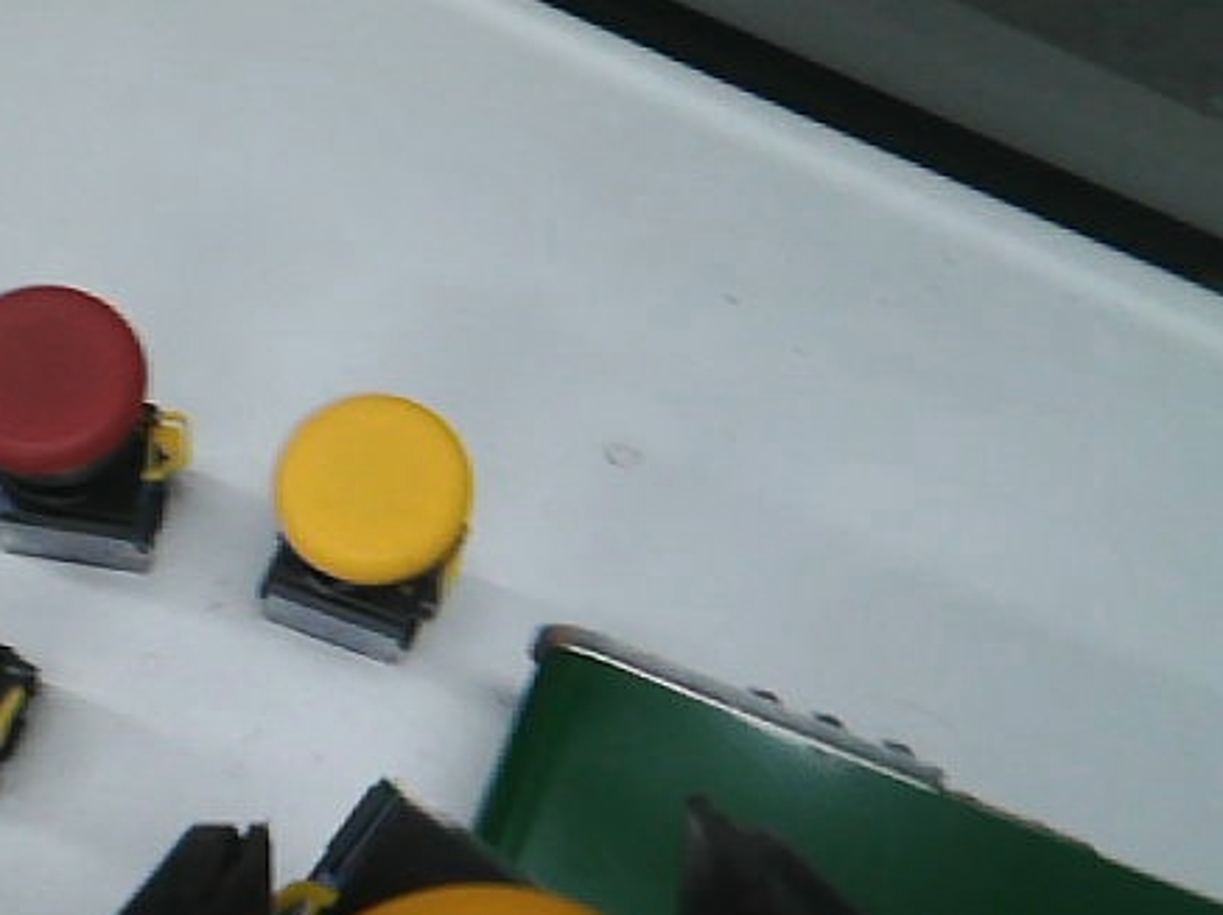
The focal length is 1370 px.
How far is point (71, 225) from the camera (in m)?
0.346
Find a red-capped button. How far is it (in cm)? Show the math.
Position in the image: (40, 370)
Endpoints: (41, 286), (41, 477)
Apparent span = 477 - 286 = 191 px
Actual span ≈ 3.7 cm
Distance from the camera = focal length × actual span / apparent span = 1370 × 3.7 / 191 = 26.5 cm
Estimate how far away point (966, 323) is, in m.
0.372
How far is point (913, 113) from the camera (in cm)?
38.2
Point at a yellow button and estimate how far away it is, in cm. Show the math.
Position in the image: (376, 471)
Endpoints: (275, 489), (471, 489)
Apparent span = 471 - 275 = 196 px
Actual span ≈ 3.7 cm
Distance from the camera = focal length × actual span / apparent span = 1370 × 3.7 / 196 = 25.9 cm
